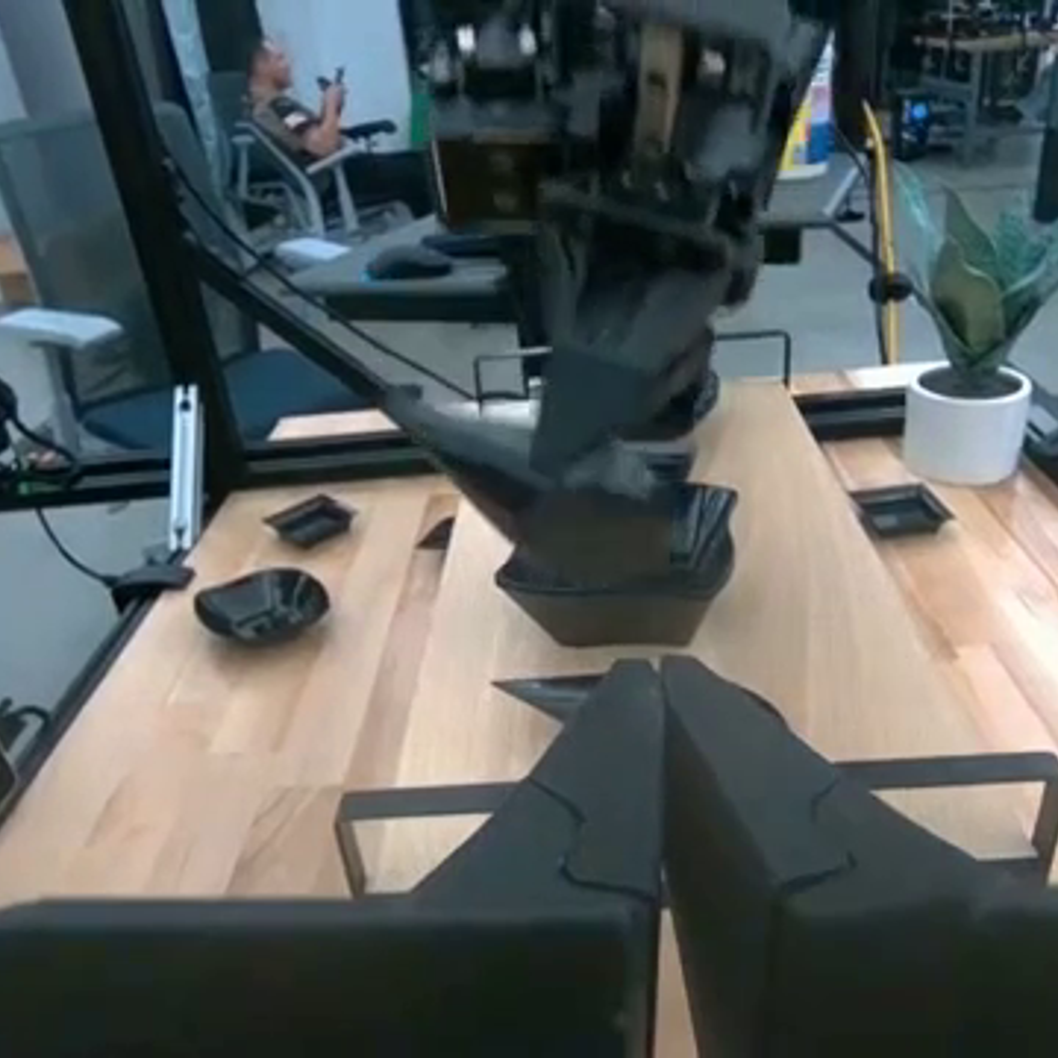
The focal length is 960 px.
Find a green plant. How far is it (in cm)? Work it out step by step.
Pixel: (983, 274)
Edges: (989, 395), (1009, 205)
Apparent span = sqrt((1009 - 989)^2 + (395 - 205)^2) = 191 px
Physical span: about 14.6 cm
Depth = focal length * physical span / apparent span = 960 * 14.6 / 191 = 73.4 cm
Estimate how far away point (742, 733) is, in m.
0.084
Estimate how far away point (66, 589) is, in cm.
239.9
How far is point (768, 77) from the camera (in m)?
0.229
